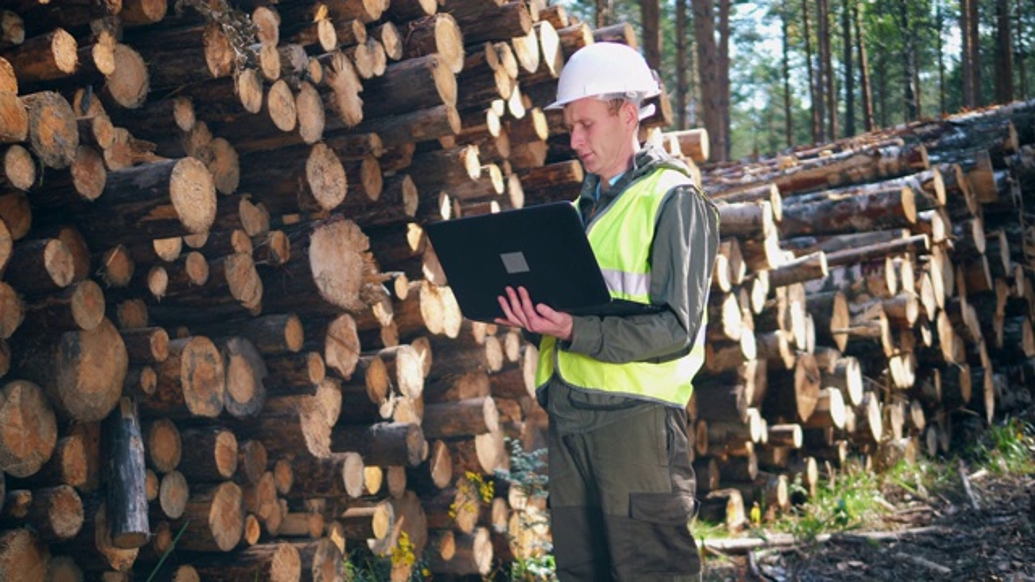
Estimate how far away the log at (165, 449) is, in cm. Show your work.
Edge pixels: (163, 418), (163, 473)
Physical size ≈ 20.7 cm
Apparent size = 473 - 418 = 55 px
Focal length ≈ 1190 px
Depth = focal length × physical size / apparent size = 1190 × 20.7 / 55 = 447.9 cm
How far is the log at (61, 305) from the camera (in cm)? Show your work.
Edge pixels: (27, 305), (106, 305)
Physical size ≈ 25.9 cm
Apparent size = 106 - 27 = 79 px
Depth = focal length × physical size / apparent size = 1190 × 25.9 / 79 = 390.1 cm
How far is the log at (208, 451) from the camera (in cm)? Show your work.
Edge pixels: (181, 454), (238, 454)
Physical size ≈ 22.0 cm
Apparent size = 238 - 181 = 57 px
Depth = focal length × physical size / apparent size = 1190 × 22.0 / 57 = 459.3 cm
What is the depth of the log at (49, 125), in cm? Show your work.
Edge pixels: (45, 91), (58, 169)
Physical size ≈ 24.5 cm
Apparent size = √((58 - 45)² + (169 - 91)²) = 79 px
Depth = focal length × physical size / apparent size = 1190 × 24.5 / 79 = 369.1 cm
